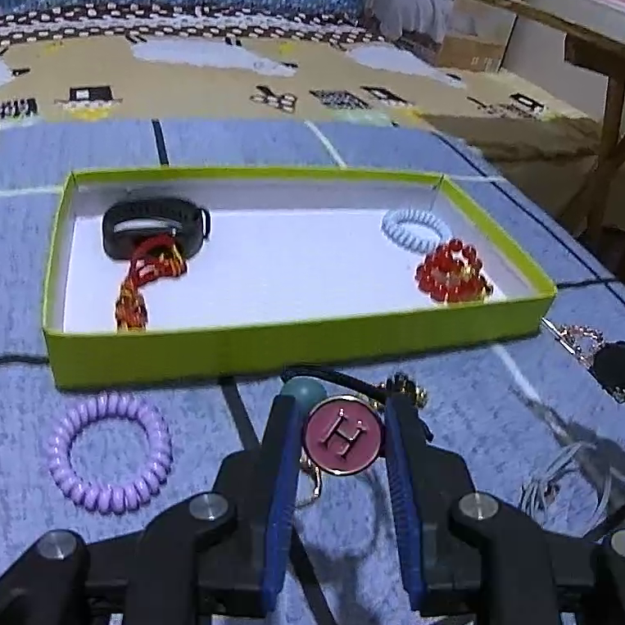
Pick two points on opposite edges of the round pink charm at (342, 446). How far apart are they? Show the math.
True size ≈ 2.0 cm
Endpoints: (342, 396), (342, 475)
Size in pixels = 475 - 396 = 79 px
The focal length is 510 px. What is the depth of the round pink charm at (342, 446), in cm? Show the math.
Depth = focal length · true size / size in pixels = 510 · 2.0 / 79 = 12.9 cm
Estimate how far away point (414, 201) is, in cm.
39.7
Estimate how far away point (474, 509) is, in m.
0.073
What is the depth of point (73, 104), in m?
0.621
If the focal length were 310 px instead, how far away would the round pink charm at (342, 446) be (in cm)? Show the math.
Depth = focal length · true size / size in pixels = 310 · 2.0 / 79 = 7.8 cm
